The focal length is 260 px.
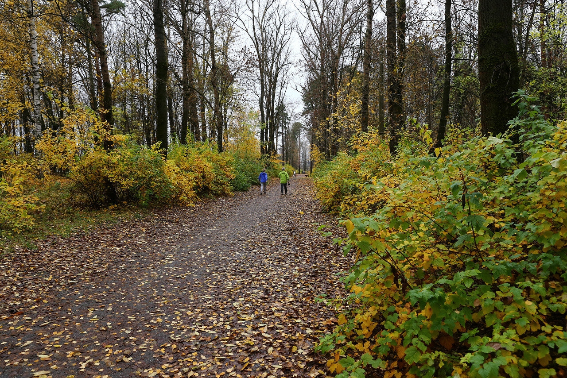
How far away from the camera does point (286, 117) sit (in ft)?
167

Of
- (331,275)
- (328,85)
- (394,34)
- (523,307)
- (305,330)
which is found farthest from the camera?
(328,85)

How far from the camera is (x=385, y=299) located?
3033 mm

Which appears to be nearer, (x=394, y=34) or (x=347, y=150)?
(x=394, y=34)

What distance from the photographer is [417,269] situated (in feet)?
9.87

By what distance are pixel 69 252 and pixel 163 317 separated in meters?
3.58

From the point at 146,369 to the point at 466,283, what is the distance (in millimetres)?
3613

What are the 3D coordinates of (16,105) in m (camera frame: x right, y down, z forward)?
(-13.17, -4.13, 12.92)

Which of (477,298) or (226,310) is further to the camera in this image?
(226,310)

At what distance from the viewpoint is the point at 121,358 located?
10.8ft

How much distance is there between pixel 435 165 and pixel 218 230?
740cm

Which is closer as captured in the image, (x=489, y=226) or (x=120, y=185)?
(x=489, y=226)

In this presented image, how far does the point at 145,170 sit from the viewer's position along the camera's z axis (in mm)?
9883

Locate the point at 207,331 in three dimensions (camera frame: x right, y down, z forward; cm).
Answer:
(-113, 211, 388)

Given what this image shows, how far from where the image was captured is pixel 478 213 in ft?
9.41

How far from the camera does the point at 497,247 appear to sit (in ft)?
9.09

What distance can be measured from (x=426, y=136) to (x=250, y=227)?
7066 mm

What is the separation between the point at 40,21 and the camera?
15391 millimetres

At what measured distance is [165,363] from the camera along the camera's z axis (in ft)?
10.7

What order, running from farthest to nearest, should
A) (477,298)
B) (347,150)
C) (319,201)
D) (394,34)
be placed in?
1. (347,150)
2. (319,201)
3. (394,34)
4. (477,298)

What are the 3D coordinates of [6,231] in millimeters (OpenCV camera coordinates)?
(-6809, 1041, 6457)

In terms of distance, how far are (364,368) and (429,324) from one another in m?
0.97

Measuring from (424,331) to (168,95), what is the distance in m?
24.6
